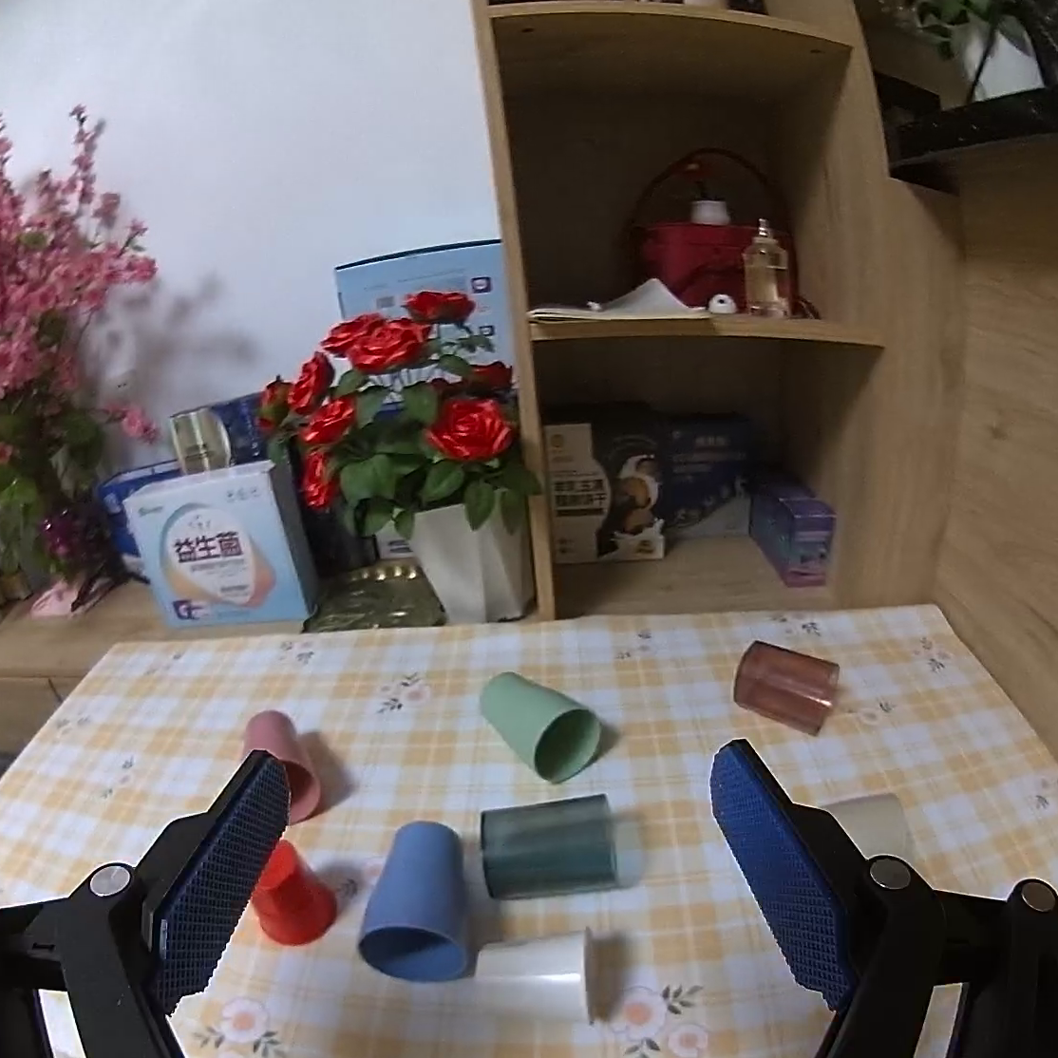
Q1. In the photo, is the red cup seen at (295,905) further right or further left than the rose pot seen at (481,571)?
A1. Left

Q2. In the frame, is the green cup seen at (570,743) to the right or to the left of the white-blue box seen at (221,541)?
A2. Right

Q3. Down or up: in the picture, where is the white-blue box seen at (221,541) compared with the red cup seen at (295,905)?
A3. Up

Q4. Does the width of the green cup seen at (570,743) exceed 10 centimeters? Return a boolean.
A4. False

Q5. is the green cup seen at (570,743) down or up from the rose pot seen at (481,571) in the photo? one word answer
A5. Down

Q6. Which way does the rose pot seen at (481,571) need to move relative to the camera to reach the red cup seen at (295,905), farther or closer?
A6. Closer

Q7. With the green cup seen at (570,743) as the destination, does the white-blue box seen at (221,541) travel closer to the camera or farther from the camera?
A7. Closer

